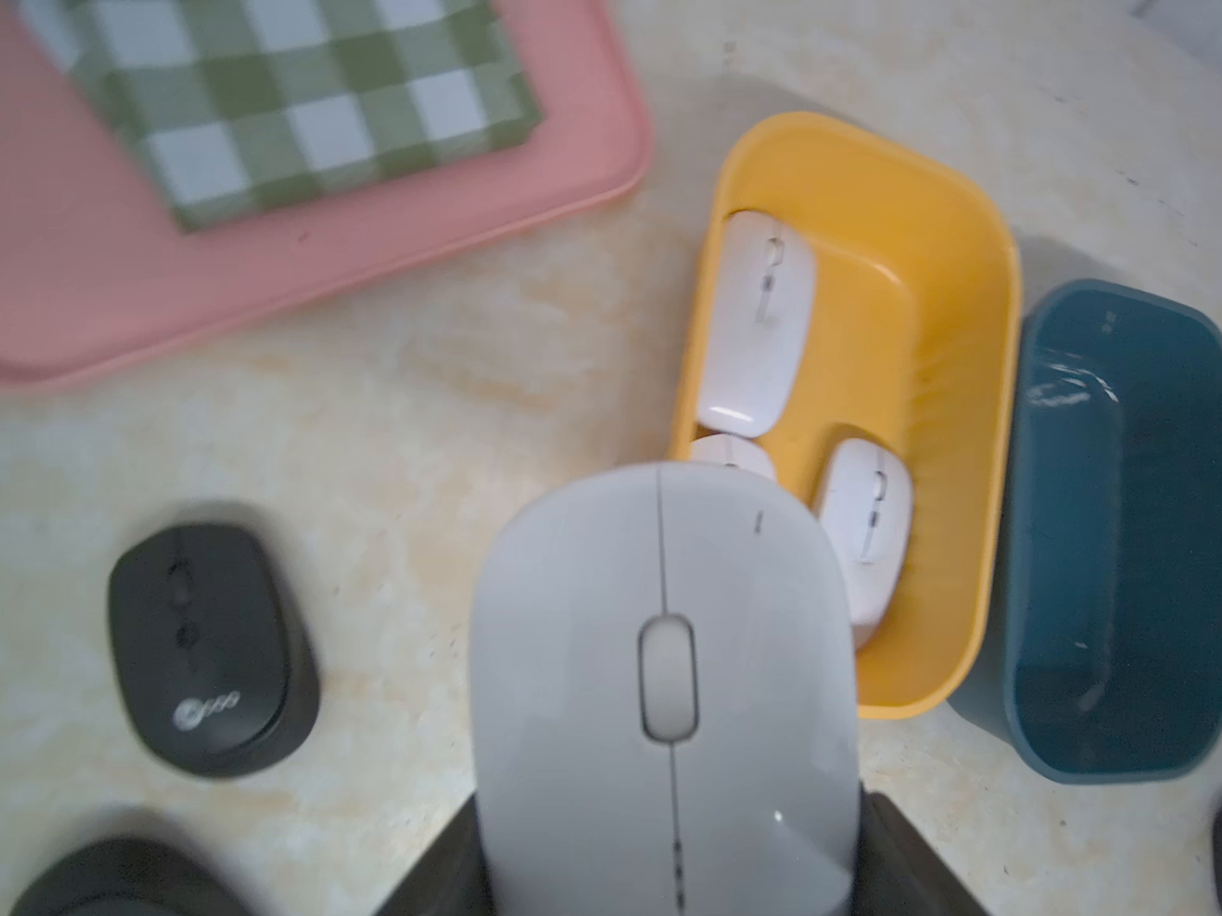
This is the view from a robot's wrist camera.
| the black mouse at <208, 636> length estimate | 3.7 in |
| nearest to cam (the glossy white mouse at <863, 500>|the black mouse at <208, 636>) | the black mouse |
